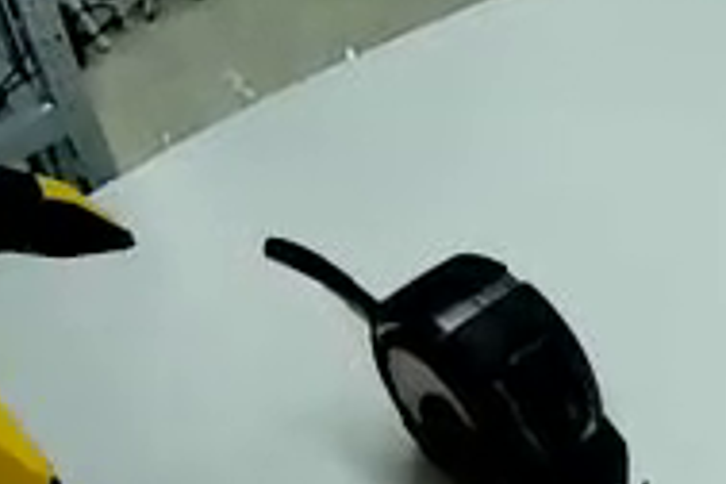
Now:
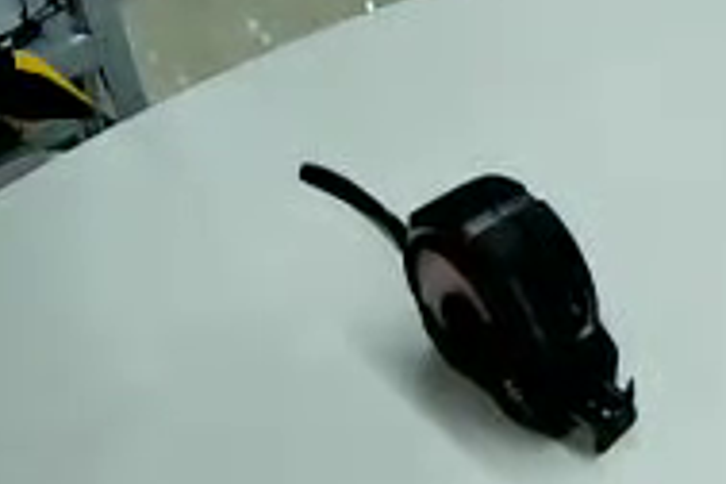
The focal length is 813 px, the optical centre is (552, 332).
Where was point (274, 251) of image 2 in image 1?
[242, 339]
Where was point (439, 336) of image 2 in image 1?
[420, 434]
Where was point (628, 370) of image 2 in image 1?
[639, 470]
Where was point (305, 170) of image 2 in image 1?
[270, 245]
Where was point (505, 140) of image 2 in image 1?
[484, 198]
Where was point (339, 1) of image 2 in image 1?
[317, 52]
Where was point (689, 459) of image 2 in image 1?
out of view
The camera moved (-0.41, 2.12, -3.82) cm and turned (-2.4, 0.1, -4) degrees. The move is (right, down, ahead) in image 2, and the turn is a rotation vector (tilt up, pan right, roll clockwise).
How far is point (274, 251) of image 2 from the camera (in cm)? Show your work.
In image 1: (242, 339)
Lens distortion: too large to triangulate
Estimated depth ≈ 43.7 cm
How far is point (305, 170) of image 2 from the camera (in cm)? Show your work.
In image 1: (270, 245)
Lens distortion: too large to triangulate
Estimated depth ≈ 49.1 cm
